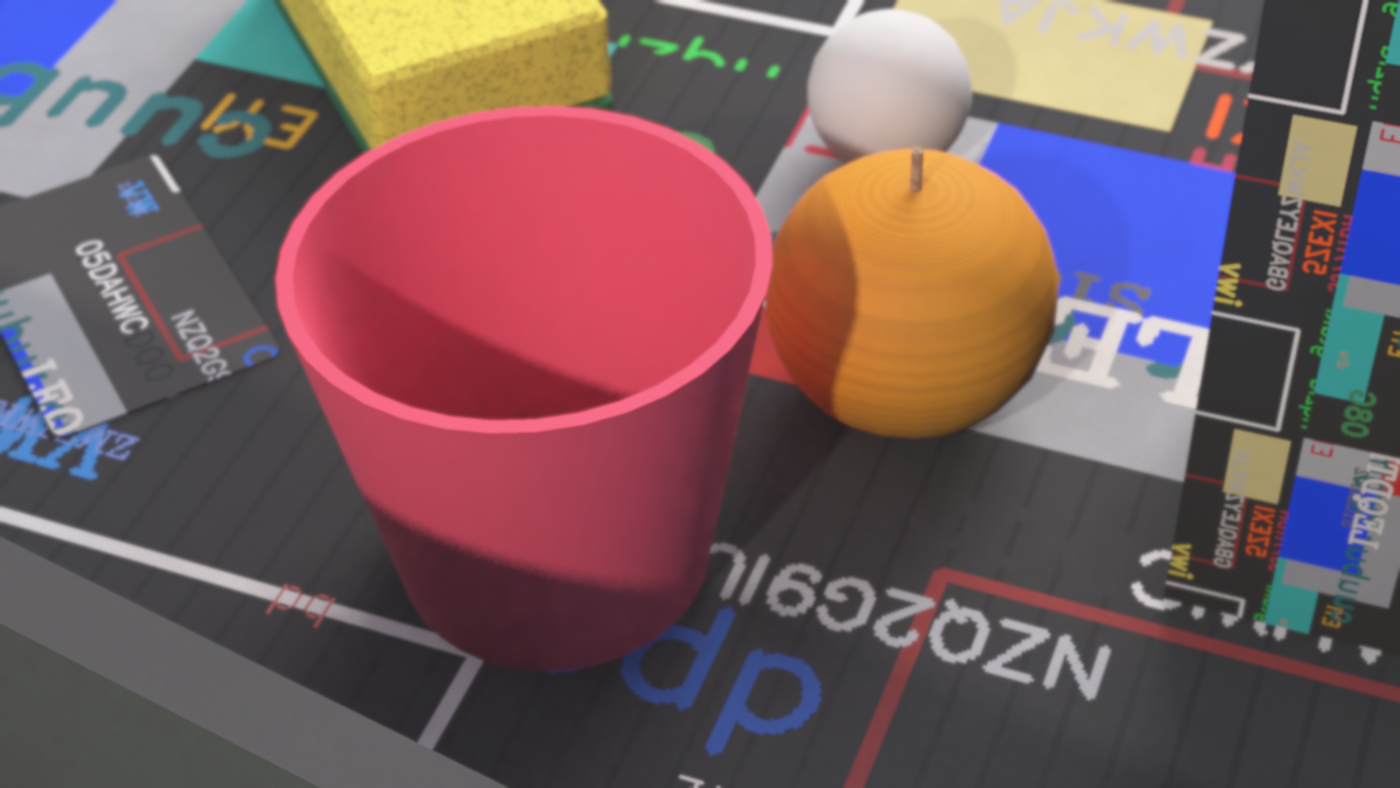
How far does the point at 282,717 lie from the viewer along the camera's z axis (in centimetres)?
30.8

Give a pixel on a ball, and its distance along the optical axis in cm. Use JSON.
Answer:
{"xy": [889, 86], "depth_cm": 54.6}

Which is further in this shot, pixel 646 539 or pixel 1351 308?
pixel 646 539

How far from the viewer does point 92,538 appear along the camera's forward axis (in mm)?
495

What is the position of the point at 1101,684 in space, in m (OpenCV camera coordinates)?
(0.079, 0.057, 0.459)

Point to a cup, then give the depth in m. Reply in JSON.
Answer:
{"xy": [532, 325], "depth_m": 0.490}

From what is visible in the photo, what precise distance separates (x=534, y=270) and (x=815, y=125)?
110 mm

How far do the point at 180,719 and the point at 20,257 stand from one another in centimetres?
27.9

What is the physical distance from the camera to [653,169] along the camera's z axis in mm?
462

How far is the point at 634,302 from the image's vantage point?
481 mm

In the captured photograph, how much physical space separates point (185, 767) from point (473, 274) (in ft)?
0.590

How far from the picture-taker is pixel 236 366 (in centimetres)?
53.1

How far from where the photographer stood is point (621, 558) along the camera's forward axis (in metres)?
0.439

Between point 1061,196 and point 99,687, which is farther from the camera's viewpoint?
point 1061,196

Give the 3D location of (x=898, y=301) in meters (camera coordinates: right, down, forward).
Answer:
(0.040, -0.019, 0.470)

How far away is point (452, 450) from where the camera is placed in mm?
405

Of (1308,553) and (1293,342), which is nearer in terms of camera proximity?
(1293,342)

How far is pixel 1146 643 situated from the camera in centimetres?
46.7

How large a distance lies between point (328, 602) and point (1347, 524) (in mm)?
204
